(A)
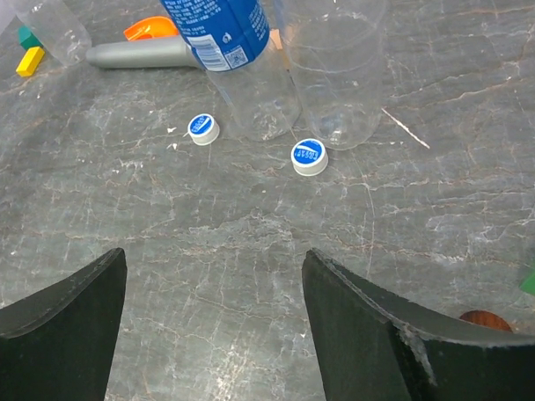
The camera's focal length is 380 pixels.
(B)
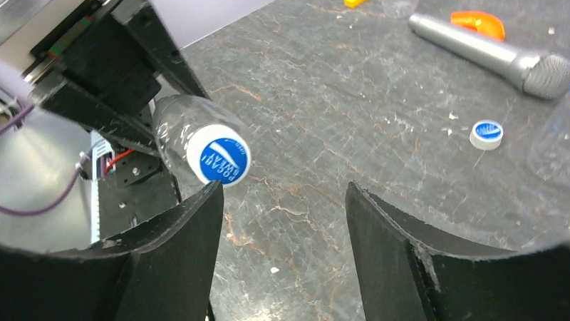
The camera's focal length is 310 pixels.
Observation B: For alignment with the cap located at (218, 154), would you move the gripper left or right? left
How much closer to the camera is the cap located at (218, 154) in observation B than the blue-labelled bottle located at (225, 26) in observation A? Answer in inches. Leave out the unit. 4.0
